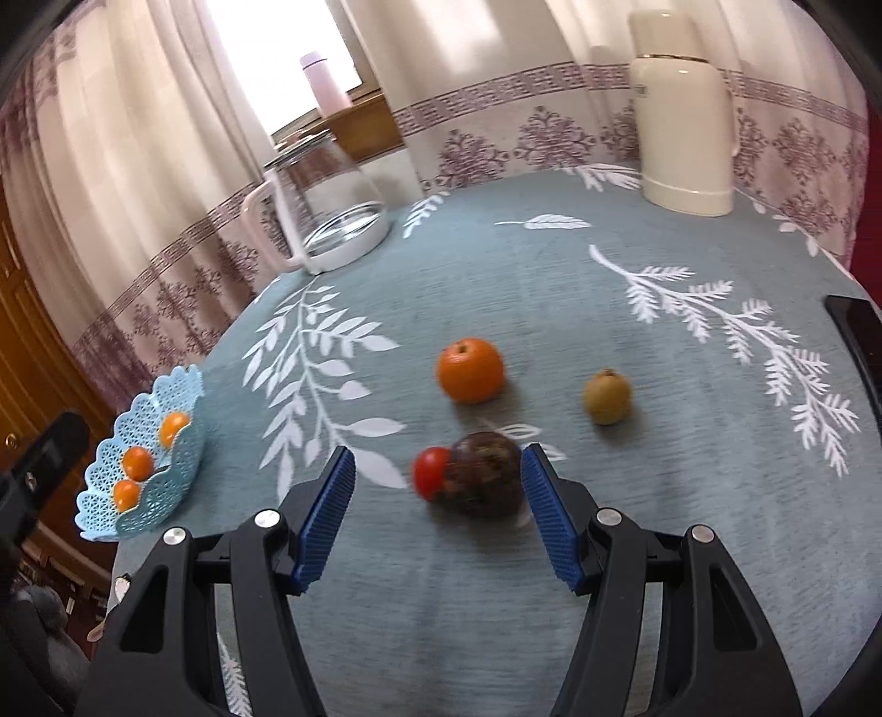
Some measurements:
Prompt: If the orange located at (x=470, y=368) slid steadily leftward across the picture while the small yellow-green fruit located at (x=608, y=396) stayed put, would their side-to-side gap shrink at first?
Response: no

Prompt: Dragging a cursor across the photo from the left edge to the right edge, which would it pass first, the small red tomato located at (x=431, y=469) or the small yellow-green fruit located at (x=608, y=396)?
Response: the small red tomato

